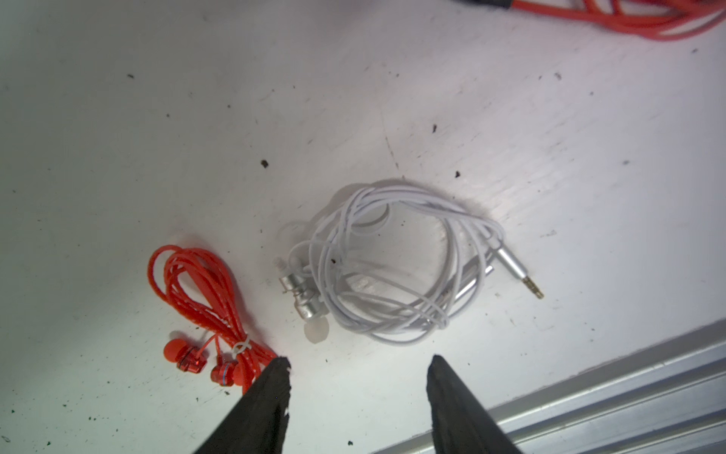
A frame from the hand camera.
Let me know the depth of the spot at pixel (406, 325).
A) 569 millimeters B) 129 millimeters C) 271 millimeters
B
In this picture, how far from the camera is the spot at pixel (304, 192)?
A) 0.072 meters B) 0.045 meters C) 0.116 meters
C
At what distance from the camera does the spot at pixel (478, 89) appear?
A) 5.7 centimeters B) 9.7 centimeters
B
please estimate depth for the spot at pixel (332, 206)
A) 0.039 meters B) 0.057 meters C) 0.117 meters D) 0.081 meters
C
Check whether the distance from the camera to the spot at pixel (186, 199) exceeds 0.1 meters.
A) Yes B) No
A
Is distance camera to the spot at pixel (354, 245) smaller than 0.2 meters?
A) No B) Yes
B
